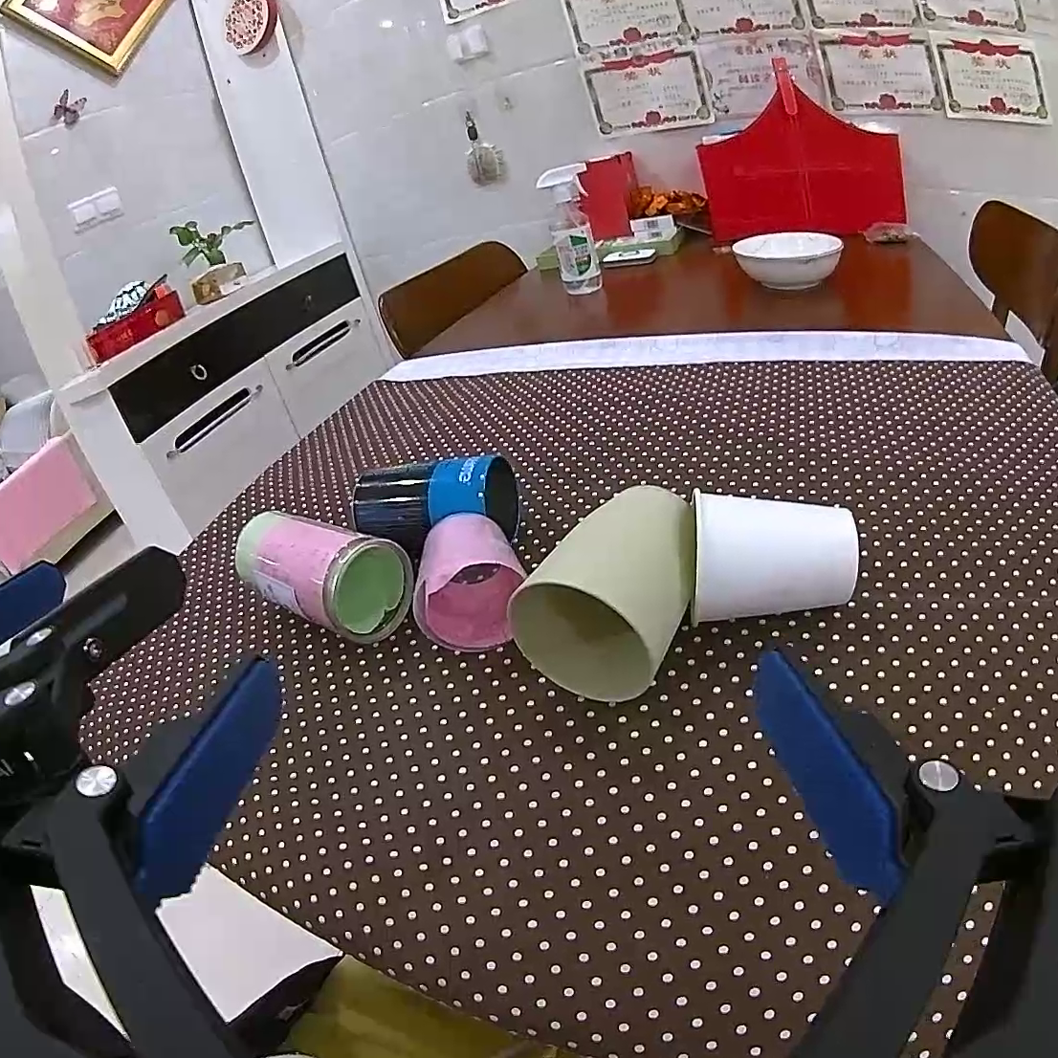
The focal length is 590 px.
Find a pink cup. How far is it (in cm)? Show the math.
Position in the image: (468, 574)
Edges: (454, 650), (484, 515)
Span in pixels = √((484 - 454)² + (650 - 515)²) = 138 px
Physical span ≈ 8.4 cm
Depth = focal length × physical span / span in pixels = 590 × 8.4 / 138 = 35.9 cm
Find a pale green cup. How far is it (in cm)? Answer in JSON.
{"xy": [622, 586], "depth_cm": 25.8}
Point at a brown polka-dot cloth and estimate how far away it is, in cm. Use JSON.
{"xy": [622, 885], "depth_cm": 20.4}
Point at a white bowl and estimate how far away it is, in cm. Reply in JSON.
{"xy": [787, 258], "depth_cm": 69.3}
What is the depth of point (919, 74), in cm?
79.8
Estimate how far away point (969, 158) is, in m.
0.851
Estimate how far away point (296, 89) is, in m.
1.381
